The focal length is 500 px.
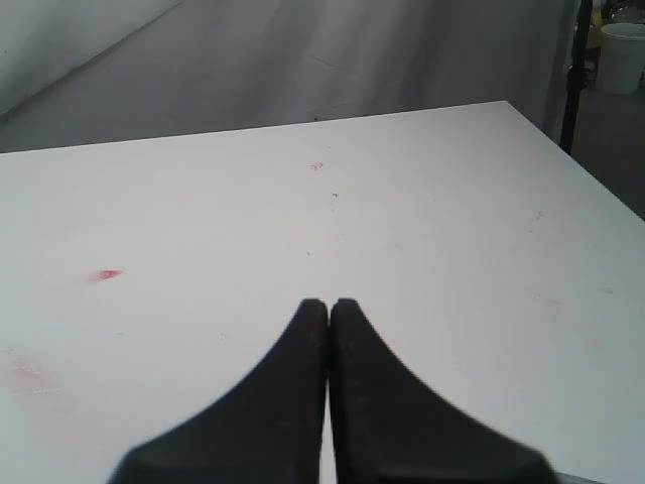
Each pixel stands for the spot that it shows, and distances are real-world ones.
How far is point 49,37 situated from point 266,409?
0.944 m

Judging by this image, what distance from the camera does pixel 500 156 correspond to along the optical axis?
559 mm

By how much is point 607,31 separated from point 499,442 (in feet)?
9.635

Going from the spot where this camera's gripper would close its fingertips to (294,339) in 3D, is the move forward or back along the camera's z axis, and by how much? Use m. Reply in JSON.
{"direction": "back", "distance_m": 0.026}

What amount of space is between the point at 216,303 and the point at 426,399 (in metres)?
0.336

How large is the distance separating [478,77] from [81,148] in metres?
0.748

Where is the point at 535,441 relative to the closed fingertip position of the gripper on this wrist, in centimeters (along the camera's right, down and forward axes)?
(11.9, 9.0, 16.2)

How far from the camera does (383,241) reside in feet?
1.454

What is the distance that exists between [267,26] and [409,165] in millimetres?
485

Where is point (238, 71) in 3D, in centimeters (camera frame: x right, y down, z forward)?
(-15.4, -28.0, 92.7)

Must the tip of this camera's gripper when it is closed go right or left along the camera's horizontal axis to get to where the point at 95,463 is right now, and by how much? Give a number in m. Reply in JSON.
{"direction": "left", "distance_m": 0.131}

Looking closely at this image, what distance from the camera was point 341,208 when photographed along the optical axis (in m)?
0.493

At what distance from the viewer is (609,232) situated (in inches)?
16.90

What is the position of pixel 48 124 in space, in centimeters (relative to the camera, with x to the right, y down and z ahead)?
(-49.9, -17.8, 91.8)

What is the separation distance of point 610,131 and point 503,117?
184.3cm

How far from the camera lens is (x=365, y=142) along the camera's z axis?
2.021 ft

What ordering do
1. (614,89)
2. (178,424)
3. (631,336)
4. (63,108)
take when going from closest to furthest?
(178,424), (631,336), (63,108), (614,89)

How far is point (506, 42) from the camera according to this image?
97.4 cm

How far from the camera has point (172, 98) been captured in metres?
0.933

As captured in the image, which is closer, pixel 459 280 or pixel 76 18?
pixel 459 280

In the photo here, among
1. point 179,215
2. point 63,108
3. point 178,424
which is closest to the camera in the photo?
point 178,424

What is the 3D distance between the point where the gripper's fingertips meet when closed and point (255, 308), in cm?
27.2

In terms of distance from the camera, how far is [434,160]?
563mm

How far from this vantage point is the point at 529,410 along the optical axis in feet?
0.977

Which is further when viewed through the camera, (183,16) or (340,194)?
(183,16)

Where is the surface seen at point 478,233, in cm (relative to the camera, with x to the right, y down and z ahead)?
(13.9, 1.0, 44.3)

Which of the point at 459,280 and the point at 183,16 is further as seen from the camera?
the point at 183,16
